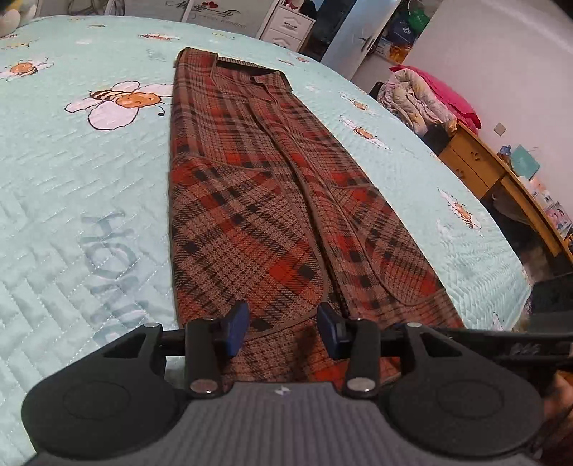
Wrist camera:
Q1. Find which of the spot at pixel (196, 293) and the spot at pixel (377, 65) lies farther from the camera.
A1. the spot at pixel (377, 65)

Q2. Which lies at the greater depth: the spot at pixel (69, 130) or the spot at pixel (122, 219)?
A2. the spot at pixel (69, 130)

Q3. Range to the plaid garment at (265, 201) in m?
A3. about 0.225 m

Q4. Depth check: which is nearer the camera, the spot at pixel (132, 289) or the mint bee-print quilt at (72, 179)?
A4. the spot at pixel (132, 289)

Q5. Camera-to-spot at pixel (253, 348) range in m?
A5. about 0.142 m

